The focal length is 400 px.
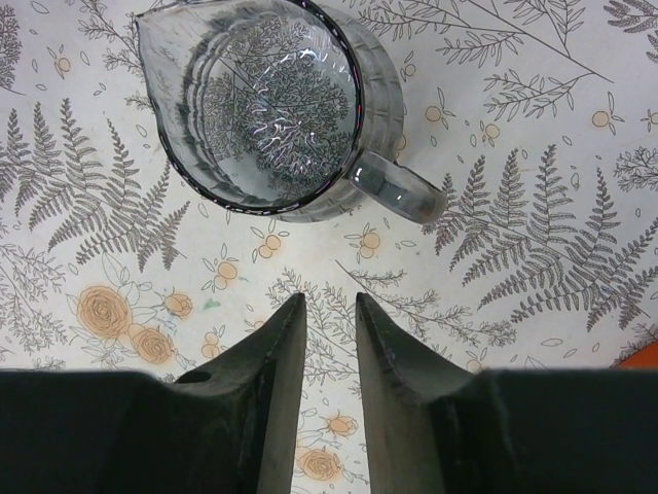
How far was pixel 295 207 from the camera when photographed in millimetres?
148

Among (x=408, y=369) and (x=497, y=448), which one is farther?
(x=408, y=369)

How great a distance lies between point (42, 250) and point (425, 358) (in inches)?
11.38

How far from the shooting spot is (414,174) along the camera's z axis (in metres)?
0.157

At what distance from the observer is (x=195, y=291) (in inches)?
10.52

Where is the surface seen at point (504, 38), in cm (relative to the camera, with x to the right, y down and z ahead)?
(9.0, -11.2, 20.9)

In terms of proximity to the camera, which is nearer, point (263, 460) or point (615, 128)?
point (263, 460)

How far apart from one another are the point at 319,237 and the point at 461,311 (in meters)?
0.099

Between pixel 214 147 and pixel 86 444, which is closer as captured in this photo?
pixel 86 444

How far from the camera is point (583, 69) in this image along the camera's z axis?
209 millimetres

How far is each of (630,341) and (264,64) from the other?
27.2cm

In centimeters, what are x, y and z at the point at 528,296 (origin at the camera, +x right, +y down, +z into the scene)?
(11.9, 2.8, 24.3)

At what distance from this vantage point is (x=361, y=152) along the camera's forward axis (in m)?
0.147

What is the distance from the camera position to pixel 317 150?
235 mm

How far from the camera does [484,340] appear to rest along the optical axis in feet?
0.829

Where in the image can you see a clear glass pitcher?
(269,104)

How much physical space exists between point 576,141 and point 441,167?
0.239ft

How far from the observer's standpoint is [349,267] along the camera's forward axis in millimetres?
251
